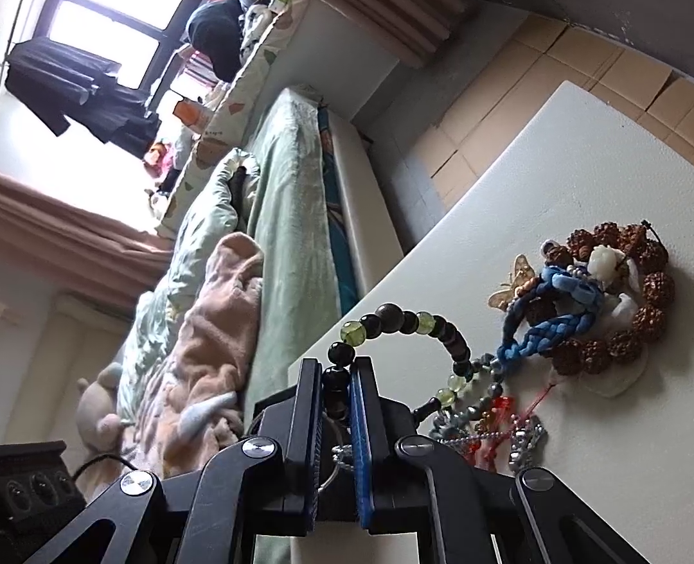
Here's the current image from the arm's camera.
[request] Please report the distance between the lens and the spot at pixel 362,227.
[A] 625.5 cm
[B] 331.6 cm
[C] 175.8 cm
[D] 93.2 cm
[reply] [D] 93.2 cm
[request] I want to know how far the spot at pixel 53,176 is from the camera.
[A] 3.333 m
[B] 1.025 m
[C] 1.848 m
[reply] [C] 1.848 m
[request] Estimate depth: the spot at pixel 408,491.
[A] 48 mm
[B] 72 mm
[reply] [B] 72 mm
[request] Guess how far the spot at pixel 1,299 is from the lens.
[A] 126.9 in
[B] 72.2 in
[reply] [B] 72.2 in
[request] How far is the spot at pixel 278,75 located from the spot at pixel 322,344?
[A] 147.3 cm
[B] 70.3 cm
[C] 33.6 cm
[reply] [A] 147.3 cm
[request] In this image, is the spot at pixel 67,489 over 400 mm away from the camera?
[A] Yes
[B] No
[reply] [B] No
